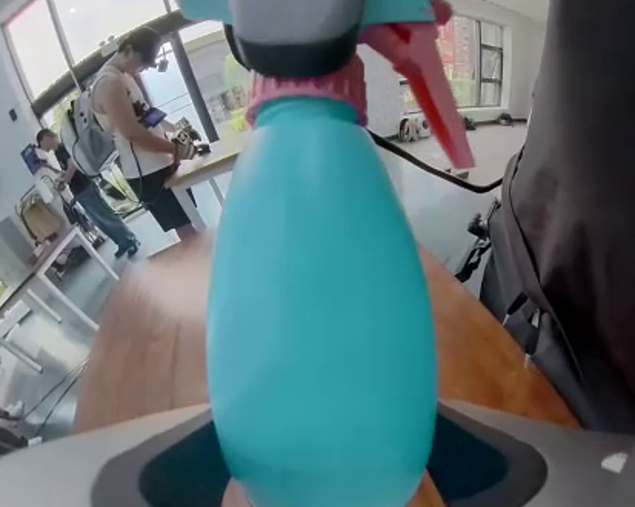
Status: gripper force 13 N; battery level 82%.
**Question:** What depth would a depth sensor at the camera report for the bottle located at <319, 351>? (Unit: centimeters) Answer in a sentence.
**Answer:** Measured from the camera, the bottle located at <319, 351> is 6 cm away.

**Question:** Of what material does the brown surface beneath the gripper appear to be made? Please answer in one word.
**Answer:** Wood

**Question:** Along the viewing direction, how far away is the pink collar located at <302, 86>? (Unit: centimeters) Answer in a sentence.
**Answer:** The depth of the pink collar located at <302, 86> is 8 cm.

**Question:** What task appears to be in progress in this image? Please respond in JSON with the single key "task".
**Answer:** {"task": "grasping or handling a spray bottle with a gripper"}

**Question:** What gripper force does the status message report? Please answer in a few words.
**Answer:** 13 N

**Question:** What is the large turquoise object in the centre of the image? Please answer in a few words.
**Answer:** A spray bottle

